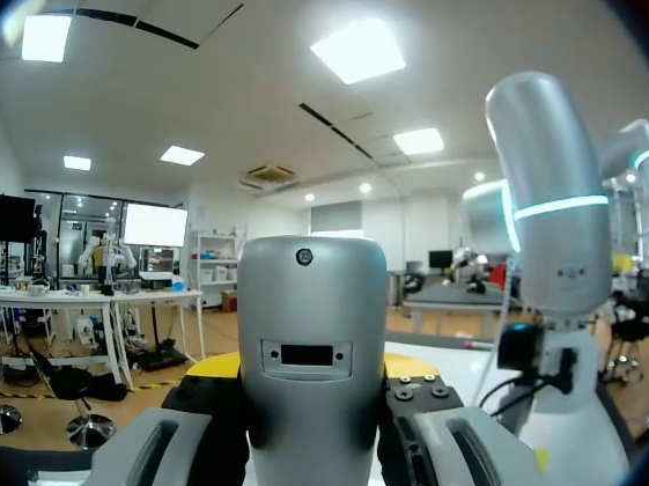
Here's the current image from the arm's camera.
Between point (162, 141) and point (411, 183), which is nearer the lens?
point (162, 141)
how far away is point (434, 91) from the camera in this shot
1.98 m
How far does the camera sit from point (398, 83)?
1.94 m
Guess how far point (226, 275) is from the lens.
4.69 m
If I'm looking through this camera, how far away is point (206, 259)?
4.29 m
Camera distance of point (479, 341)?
0.60 m
